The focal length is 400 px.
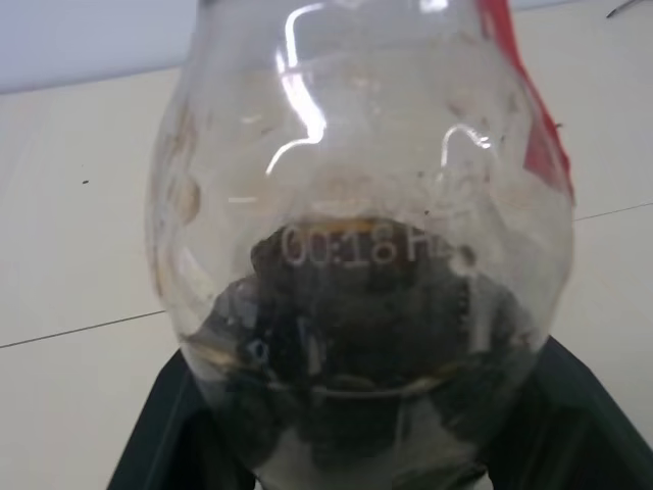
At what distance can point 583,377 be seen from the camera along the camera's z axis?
7.1 centimetres

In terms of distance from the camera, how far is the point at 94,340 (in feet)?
0.585

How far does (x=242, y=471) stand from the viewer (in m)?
0.066

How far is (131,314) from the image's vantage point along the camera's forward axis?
0.186 m

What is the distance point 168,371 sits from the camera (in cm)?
6.9

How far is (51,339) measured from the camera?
0.181 metres

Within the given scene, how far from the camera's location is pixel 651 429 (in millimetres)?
131
